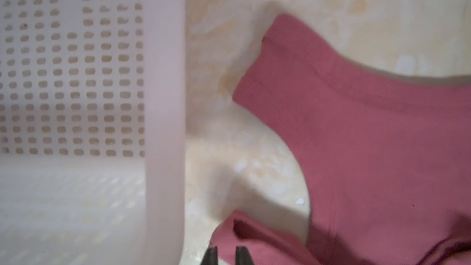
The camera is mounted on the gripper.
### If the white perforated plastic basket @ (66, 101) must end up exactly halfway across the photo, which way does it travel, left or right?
Right

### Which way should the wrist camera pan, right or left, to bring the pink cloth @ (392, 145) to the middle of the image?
Right

